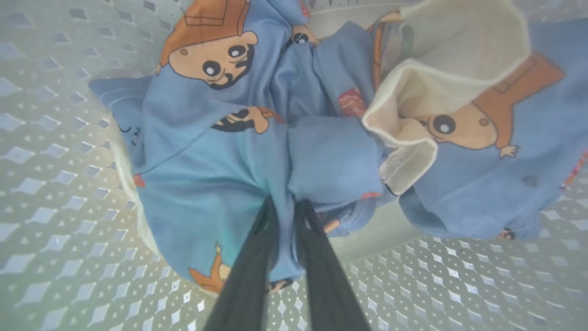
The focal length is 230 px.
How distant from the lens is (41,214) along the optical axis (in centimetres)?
8.2

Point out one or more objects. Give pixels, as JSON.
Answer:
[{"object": "blue clothes", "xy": [206, 160]}]

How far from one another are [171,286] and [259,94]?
0.124 m

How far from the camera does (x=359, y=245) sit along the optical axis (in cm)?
18.1

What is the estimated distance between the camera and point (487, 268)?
5.58 inches

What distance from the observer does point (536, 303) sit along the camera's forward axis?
115mm

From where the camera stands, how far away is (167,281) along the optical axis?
0.134 metres

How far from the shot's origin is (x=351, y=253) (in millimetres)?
182

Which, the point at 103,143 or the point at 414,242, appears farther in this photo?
the point at 414,242

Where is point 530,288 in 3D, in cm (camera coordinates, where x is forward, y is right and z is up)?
(12.2, 13.5, -7.2)

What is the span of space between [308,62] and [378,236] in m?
0.139

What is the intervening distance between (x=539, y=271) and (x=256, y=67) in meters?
0.196

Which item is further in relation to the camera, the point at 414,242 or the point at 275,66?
the point at 414,242

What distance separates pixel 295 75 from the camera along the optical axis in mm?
117

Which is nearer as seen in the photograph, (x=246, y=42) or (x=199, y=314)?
(x=246, y=42)

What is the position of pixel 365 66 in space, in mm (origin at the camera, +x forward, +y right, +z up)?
(111, 35, 47)

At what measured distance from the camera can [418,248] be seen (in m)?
0.170

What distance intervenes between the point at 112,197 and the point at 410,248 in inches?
7.76
